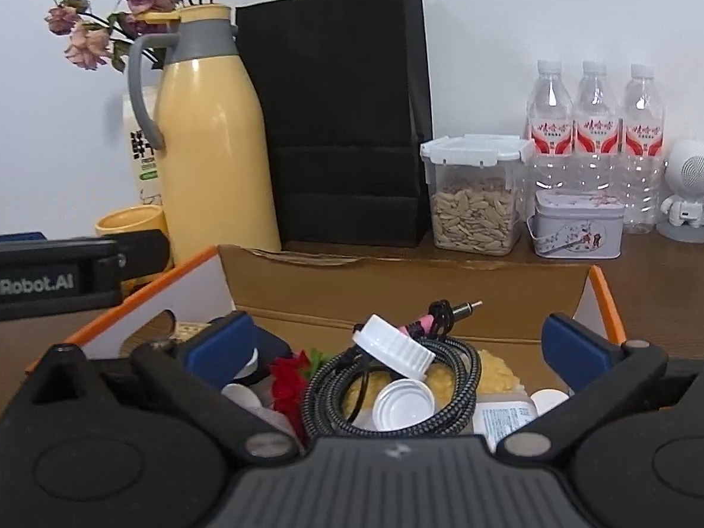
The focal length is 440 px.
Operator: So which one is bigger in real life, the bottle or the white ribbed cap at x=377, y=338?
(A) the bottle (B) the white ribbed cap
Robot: (A)
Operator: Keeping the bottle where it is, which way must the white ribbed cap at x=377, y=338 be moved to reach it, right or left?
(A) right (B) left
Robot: (A)
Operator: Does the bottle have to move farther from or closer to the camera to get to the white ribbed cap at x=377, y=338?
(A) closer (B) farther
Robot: (A)
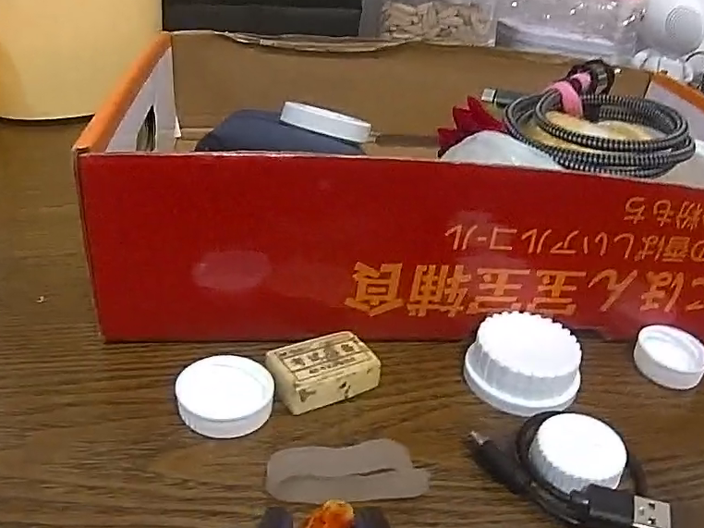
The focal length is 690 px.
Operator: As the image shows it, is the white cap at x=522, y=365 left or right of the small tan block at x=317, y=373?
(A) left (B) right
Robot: (B)
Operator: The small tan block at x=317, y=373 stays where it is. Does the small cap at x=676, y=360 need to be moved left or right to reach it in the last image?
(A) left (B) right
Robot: (A)
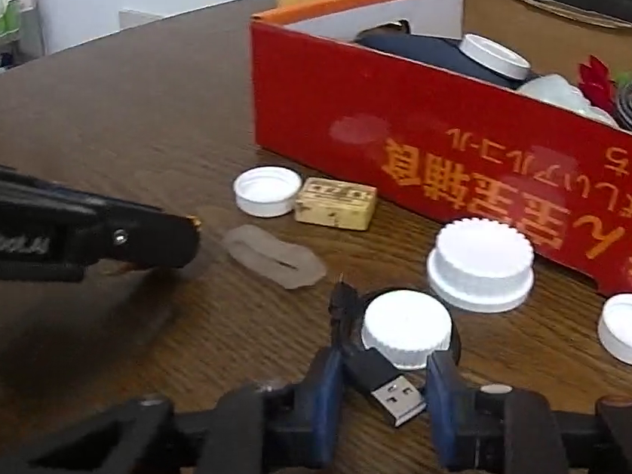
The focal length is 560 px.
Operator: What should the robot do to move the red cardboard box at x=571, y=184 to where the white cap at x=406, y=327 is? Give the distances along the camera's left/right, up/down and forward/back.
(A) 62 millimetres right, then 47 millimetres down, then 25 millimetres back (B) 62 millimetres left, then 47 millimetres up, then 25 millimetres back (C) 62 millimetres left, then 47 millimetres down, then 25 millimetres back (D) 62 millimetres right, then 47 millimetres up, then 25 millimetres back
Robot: (C)
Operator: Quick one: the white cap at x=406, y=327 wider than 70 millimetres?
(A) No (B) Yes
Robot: (A)
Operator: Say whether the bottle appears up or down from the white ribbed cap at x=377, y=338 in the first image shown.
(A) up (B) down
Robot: (A)
